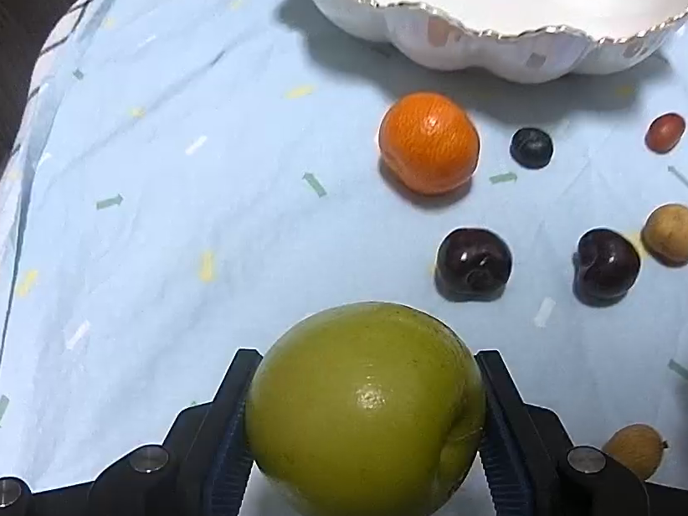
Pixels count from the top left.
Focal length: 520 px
Using top-left origin pixel coordinates, which of the green apple or the dark berry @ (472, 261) has the maximum vertical coordinate?
Options: the dark berry | the green apple
Answer: the green apple
Which object has less sideways clearance from the picture's left border, the dark berry or the green apple?
Options: the green apple | the dark berry
Answer: the green apple
On the horizontal interval spanning the centers of the dark berry and the green apple, which end, left or right, is the green apple at?
Options: left | right
Answer: left
If someone said the green apple is farther from the camera than the dark berry, would they be right or wrong?
Options: right | wrong
Answer: wrong
